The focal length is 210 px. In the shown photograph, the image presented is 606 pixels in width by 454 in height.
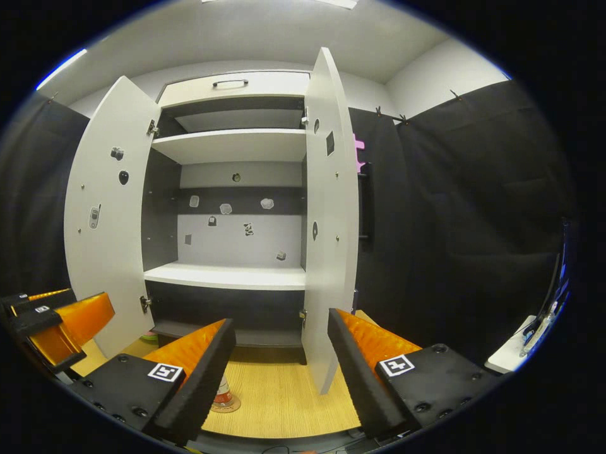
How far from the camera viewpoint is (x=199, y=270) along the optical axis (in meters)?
0.53

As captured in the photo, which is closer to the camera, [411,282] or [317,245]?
[317,245]

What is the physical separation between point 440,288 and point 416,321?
270 millimetres

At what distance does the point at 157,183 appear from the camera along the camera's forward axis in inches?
18.43

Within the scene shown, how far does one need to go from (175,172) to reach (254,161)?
30.3 centimetres

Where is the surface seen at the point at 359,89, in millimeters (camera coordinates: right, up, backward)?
(616, 1513, -1478)

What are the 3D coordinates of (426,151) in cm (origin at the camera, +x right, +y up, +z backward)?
(73.0, 48.9, -92.8)

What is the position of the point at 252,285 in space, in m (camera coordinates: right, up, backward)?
(-0.114, -0.154, -0.436)

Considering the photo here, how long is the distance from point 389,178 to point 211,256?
0.98 metres

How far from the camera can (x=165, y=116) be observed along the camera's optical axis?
16.34 inches

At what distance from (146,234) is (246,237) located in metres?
0.37

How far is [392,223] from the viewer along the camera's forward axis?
996mm

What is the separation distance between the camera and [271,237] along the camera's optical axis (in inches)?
29.16

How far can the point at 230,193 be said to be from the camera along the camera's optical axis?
0.71m

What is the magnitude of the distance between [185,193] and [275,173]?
1.184 ft

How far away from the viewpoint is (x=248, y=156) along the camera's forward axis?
0.65 m

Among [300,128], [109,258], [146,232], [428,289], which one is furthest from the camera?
[428,289]

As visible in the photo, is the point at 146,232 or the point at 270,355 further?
the point at 270,355

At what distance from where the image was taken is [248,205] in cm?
72.2

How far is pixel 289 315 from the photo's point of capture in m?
0.67

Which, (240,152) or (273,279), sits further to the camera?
(240,152)

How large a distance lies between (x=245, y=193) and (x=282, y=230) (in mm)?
211

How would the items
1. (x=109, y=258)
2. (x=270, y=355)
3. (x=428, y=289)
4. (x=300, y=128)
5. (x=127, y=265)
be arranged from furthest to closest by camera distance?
(x=428, y=289) > (x=300, y=128) > (x=270, y=355) > (x=127, y=265) > (x=109, y=258)
